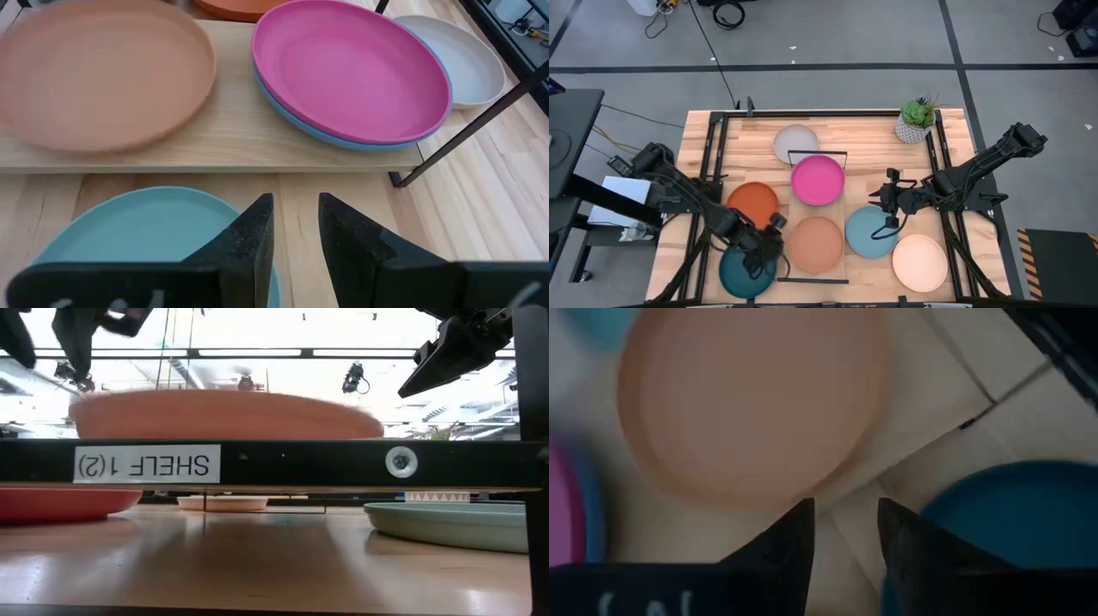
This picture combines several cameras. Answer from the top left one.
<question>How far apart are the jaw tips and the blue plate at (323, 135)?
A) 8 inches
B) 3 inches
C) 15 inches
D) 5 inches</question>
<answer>D</answer>
